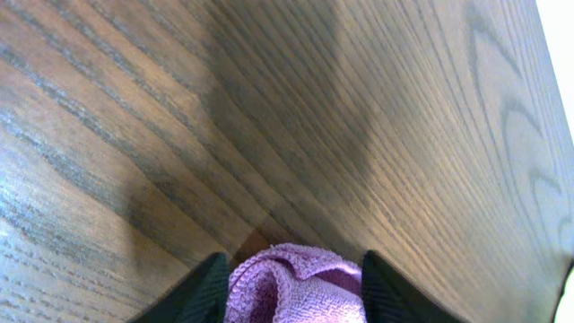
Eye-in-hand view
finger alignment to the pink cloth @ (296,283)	right 4 millimetres, down 17 millimetres
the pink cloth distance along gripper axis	7 millimetres
